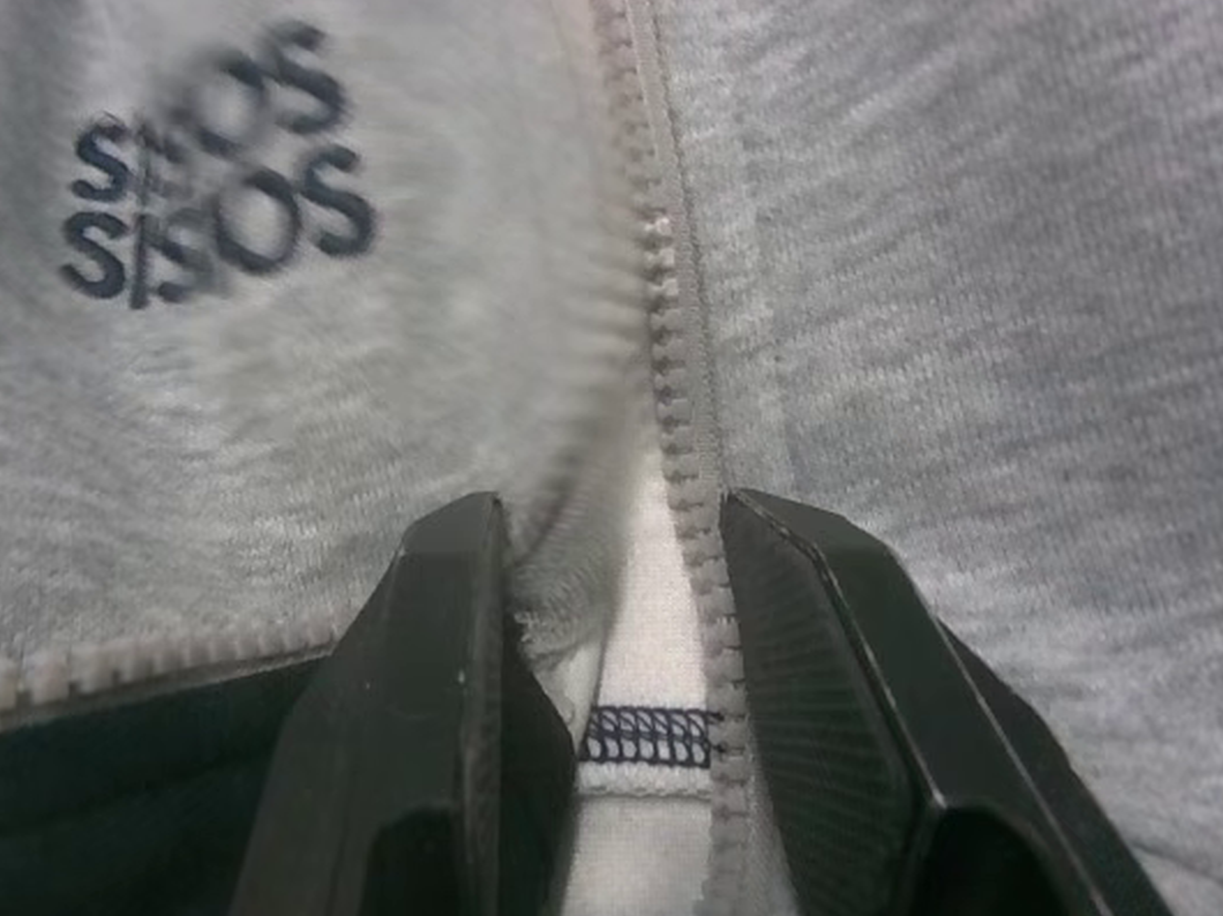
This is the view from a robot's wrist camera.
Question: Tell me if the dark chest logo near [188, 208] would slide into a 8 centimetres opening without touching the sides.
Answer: yes

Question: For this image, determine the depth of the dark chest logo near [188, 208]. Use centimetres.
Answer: 10.3

